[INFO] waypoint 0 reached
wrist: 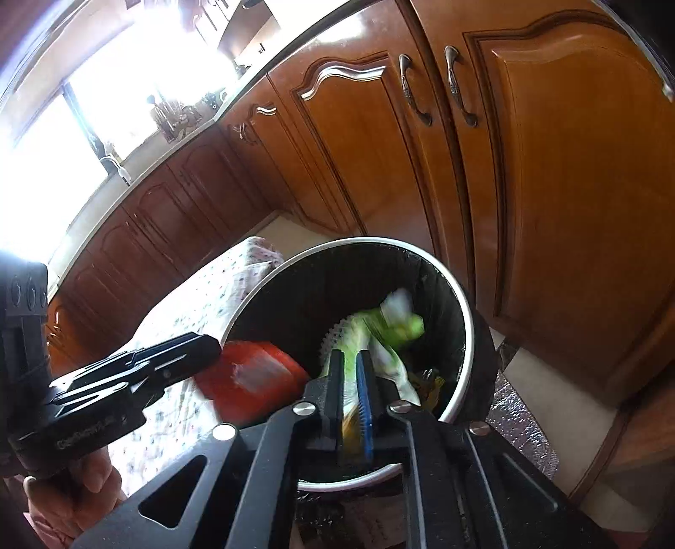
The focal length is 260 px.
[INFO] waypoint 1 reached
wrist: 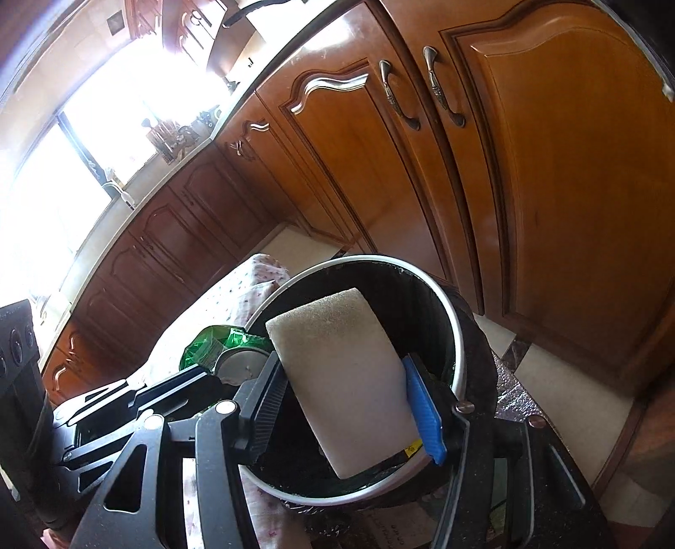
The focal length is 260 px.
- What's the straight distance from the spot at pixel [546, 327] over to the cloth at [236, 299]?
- roughly 56.0cm
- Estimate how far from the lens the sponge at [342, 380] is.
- roughly 10.2cm
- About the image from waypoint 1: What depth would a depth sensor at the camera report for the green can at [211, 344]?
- roughly 16.8cm
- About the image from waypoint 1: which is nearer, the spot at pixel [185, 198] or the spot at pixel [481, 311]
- the spot at pixel [481, 311]
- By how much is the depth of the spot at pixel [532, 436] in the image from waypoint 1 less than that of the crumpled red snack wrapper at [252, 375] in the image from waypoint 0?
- 8.6cm
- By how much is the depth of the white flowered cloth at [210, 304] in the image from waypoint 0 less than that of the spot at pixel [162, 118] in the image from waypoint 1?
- 87.5cm
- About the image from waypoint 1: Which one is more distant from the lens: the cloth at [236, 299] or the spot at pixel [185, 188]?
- the spot at pixel [185, 188]
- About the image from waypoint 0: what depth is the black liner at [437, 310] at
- roughly 19.1cm
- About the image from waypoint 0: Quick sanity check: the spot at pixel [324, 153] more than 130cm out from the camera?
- no
